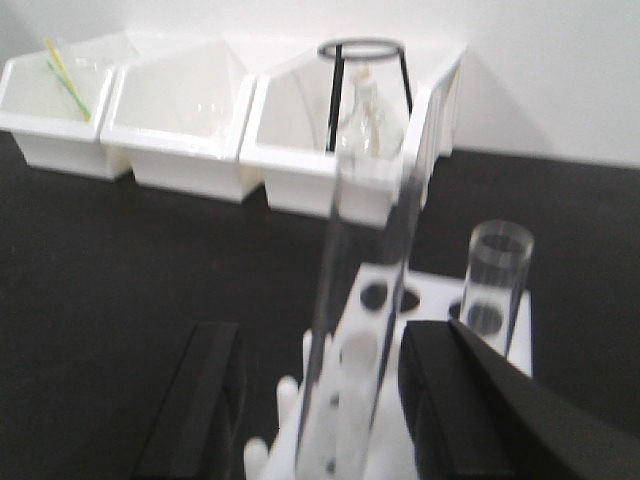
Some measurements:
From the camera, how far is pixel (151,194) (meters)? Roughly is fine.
0.50 m

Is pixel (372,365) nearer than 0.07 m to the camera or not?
no

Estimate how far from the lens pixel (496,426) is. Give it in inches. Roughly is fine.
3 in

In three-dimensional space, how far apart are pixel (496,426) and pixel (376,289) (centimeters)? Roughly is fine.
5 cm

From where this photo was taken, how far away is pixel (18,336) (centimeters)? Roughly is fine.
33 cm

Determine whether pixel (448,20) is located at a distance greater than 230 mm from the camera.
yes

